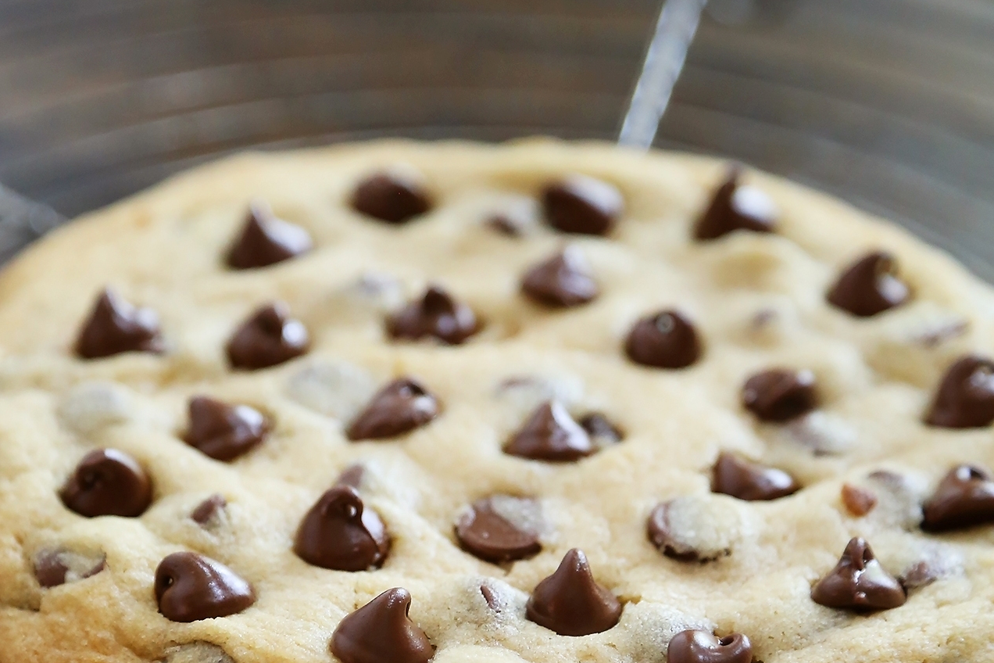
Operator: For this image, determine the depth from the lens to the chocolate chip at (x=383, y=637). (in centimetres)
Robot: 25.0 centimetres
